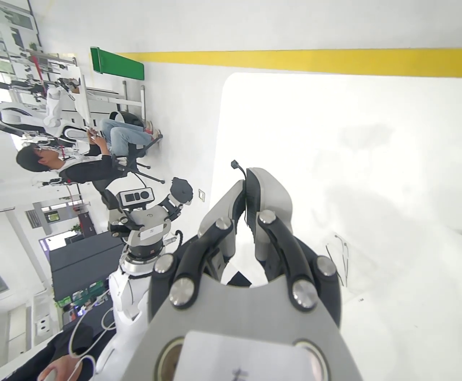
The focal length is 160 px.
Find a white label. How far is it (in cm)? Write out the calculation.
Pixel: (238, 358)
Endpoints: (179, 356), (315, 356)
Size in pixels = 315 - 179 = 136 px
Actual size ≈ 3.7 cm
Distance = focal length * actual size / size in pixels = 160 * 3.7 / 136 = 4.4 cm
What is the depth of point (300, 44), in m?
0.89
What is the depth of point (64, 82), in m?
1.89
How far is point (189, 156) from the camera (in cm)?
180.1
